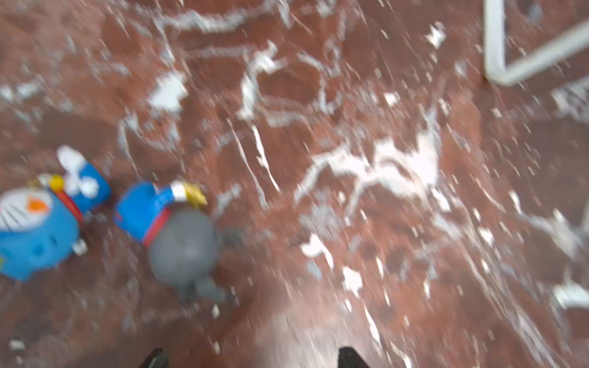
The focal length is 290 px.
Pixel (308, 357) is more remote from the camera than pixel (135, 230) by 0.031 metres.
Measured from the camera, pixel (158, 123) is 0.134 metres away.
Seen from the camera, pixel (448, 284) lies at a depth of 0.164 metres.
